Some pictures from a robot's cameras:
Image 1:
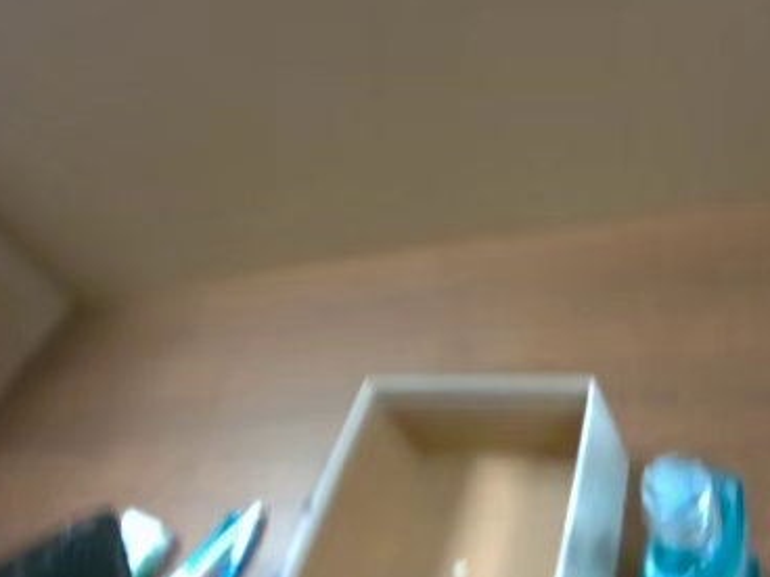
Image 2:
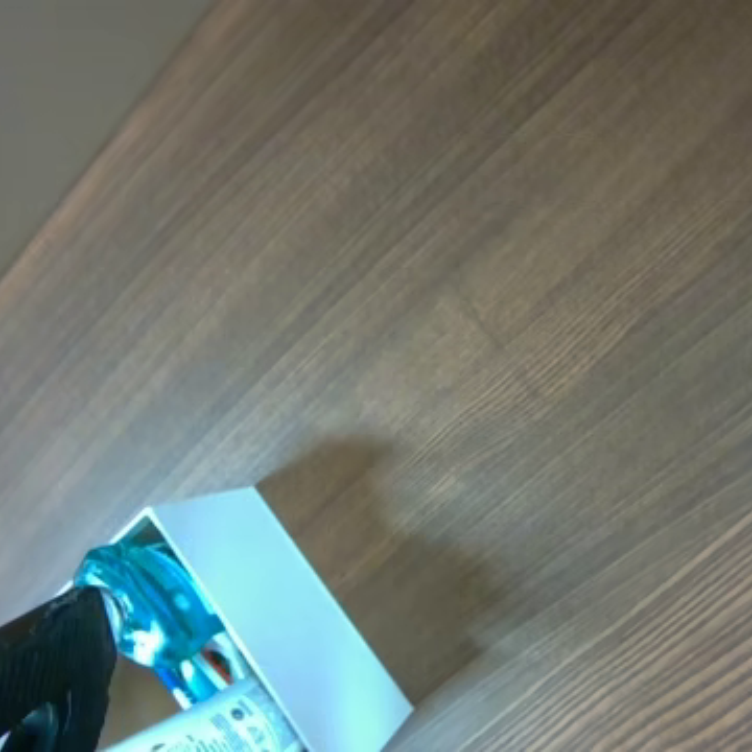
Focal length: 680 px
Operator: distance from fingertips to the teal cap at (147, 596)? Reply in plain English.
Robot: 12.1 inches.
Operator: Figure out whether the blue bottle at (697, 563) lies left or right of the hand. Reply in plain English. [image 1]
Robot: Hmm, right.
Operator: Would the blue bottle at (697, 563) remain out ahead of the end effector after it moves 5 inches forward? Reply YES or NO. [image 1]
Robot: YES
